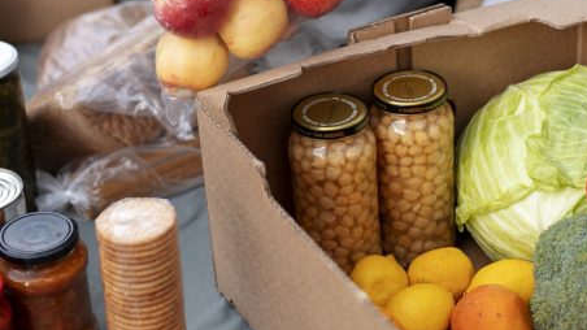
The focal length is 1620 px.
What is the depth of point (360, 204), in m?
1.518
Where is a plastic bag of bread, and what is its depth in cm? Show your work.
Position in the image: (105, 116)
Edges: (98, 12), (113, 199)
Apparent span = √((113 - 98)² + (199 - 12)²) = 188 px
Real span ≈ 19.8 cm
Distance from the camera = focal length · real span / apparent span = 1620 · 19.8 / 188 = 170.6 cm
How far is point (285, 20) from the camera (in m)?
1.510
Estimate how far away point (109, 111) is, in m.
1.705
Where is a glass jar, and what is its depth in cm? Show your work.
Position in the image: (414, 161)
Edges: (409, 70), (417, 255)
Apparent span = √((417 - 409)² + (255 - 70)²) = 185 px
Real span ≈ 17.6 cm
Distance from the camera = focal length · real span / apparent span = 1620 · 17.6 / 185 = 154.1 cm
